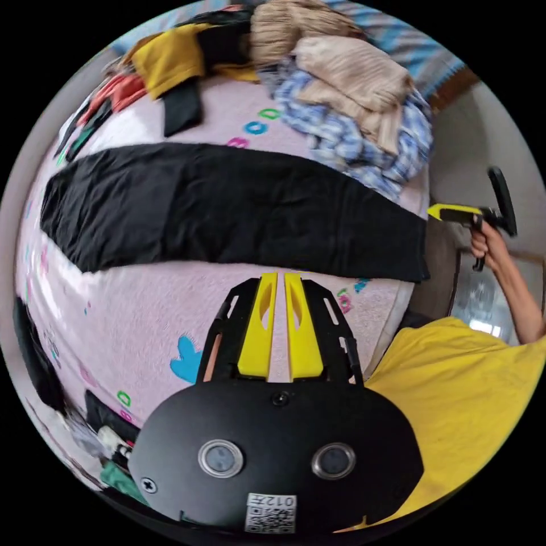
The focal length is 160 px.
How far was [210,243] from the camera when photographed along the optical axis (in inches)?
7.93

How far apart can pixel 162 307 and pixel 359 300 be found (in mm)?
300

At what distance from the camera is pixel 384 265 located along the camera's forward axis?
0.767 feet

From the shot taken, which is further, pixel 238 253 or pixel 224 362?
pixel 238 253

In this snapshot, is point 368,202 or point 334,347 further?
point 368,202

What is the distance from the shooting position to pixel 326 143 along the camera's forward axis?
0.200m

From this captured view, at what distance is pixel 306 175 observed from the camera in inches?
8.31

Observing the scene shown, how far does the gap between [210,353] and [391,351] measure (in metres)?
0.298

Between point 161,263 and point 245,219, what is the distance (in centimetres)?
13.7

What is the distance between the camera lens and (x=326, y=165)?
212mm

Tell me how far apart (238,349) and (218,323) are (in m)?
0.020

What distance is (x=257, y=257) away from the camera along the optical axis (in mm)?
215

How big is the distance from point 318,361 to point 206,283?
7.28 inches

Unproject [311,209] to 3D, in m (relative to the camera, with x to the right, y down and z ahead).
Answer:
(0.052, -0.100, 0.216)

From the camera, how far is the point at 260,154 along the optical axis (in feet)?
0.669

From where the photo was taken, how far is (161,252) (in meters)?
0.191

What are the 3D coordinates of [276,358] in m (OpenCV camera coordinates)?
(0.001, 0.120, 0.224)

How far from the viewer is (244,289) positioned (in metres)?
0.104

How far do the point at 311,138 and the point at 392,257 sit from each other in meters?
0.248

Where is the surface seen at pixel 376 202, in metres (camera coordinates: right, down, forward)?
(0.171, -0.129, 0.225)

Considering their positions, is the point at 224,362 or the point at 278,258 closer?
the point at 224,362
